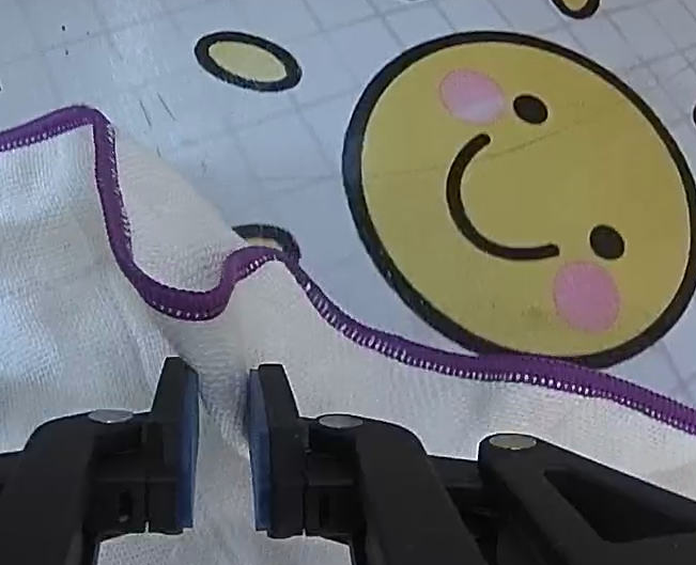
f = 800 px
Question: Need the closer of point (597, 277) and point (29, 467) to the camera.
Answer: Point (29, 467), it seems.

Question: quick check: point (219, 495) or point (361, 145) closer to cam?
Answer: Point (219, 495) is closer to the camera.

Question: what is distance between point (339, 67) and point (361, 145)
Report lengths in cm.
Answer: About 2.9 cm, straight-line.

Question: how far is point (29, 467) from point (429, 118) in real life
Report lengths in cm.
Answer: Somewhere around 18.3 cm.

Question: Along the viewing direction, how far away is point (39, 81)? Report lengths in cm.
Answer: Maybe 22.0 cm.

Question: What's the camera depth reading for point (339, 67)? Report lengths in cm.
Answer: The camera is 24.1 cm from point (339, 67).

Question: Guess how far point (429, 118) is from the lens. Report lengths in cm.
Answer: Estimated at 23.9 cm.

